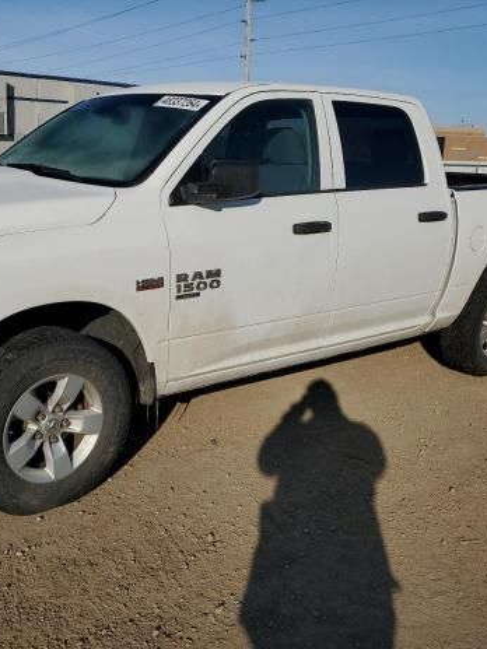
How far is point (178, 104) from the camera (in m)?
3.66
